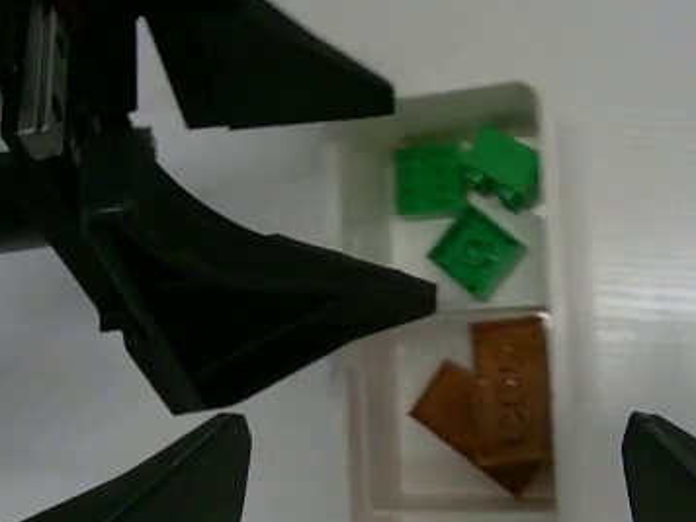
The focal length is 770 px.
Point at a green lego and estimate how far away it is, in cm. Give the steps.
Pixel: (478, 251)
Opposite edges: (448, 230), (507, 276)
Span in pixels = √((507 - 448)² + (276 - 230)²) = 75 px
True span ≈ 3.4 cm
Depth = focal length × true span / span in pixels = 770 × 3.4 / 75 = 34.9 cm
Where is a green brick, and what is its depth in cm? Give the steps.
Pixel: (429, 171)
Opposite edges: (427, 146), (431, 218)
Span in pixels = √((431 - 427)² + (218 - 146)²) = 72 px
True span ≈ 3.3 cm
Depth = focal length × true span / span in pixels = 770 × 3.3 / 72 = 35.3 cm
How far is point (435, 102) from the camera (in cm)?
32.2
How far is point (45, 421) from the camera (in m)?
0.427
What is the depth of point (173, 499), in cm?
10.5
